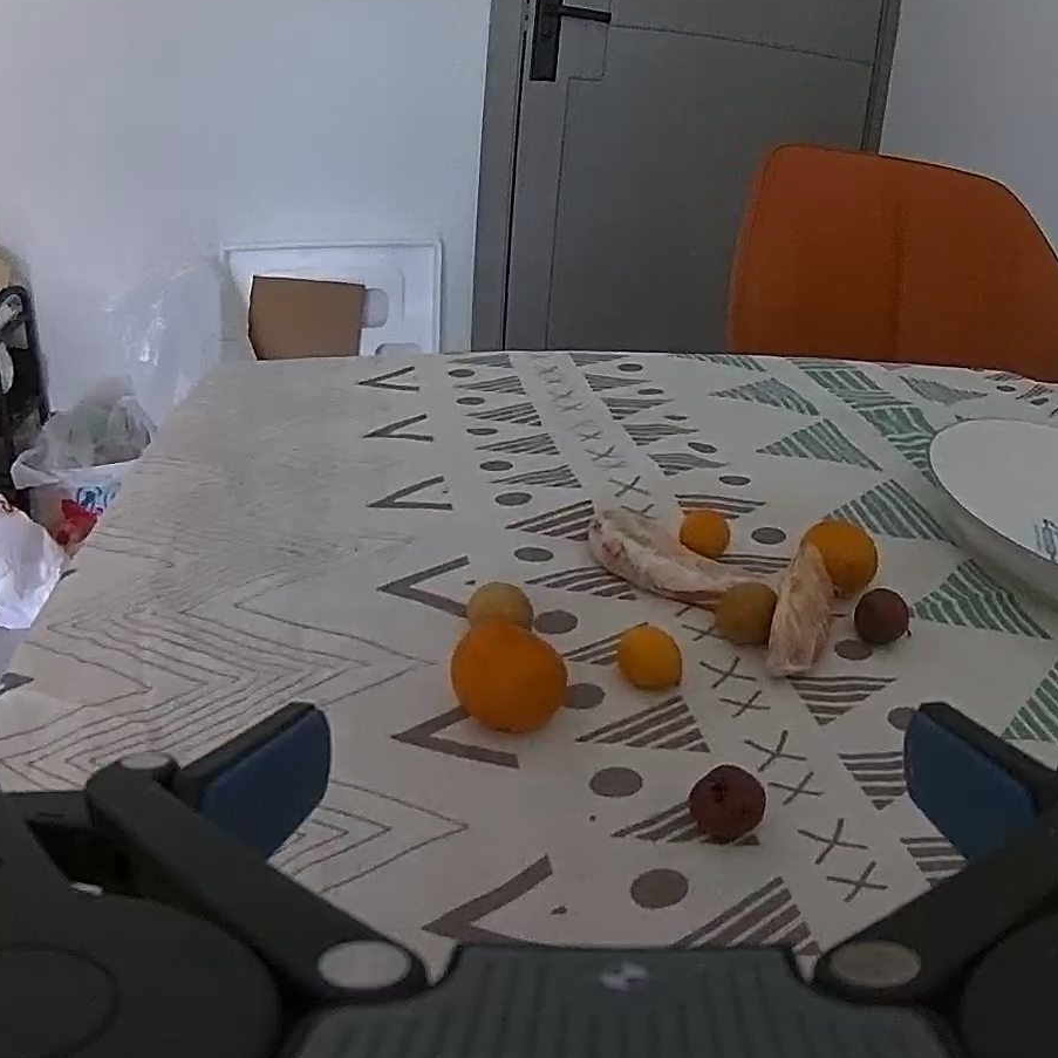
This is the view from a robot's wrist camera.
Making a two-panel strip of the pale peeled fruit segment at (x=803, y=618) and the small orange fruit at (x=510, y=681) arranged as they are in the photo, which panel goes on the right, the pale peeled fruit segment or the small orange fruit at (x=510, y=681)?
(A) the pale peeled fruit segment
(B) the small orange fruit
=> A
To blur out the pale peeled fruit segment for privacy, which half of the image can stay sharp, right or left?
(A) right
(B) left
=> B
